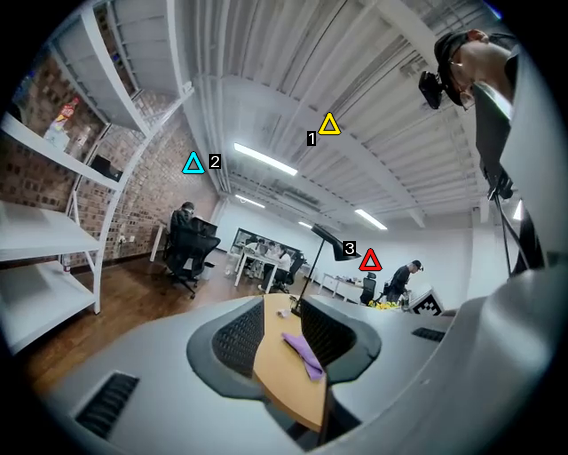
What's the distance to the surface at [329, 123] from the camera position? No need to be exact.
about 1.7 m
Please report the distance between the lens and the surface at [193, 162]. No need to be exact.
about 2.5 m
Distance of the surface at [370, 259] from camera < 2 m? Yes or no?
no
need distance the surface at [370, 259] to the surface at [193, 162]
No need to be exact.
about 6.1 m
